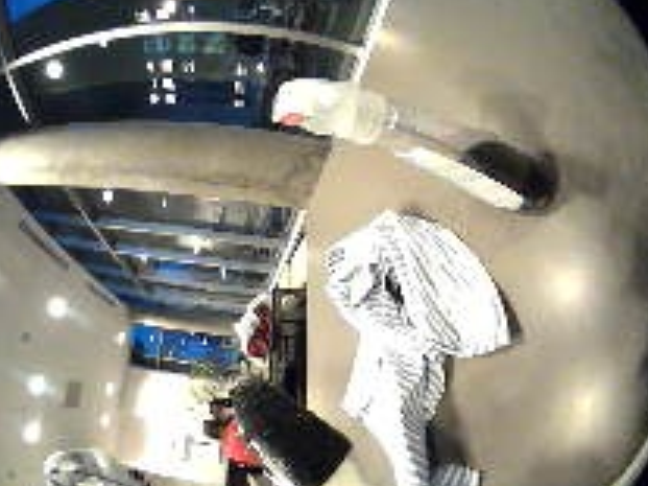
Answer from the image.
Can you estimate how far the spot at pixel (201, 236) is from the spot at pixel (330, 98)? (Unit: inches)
around 145.3 in
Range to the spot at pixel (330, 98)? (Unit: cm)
around 11.8 cm
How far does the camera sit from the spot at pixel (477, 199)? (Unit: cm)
around 25.7 cm
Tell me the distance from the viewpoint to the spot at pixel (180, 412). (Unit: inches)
around 174.4 in
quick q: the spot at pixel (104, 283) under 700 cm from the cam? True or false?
true
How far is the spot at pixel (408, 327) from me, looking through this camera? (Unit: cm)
around 29.1 cm
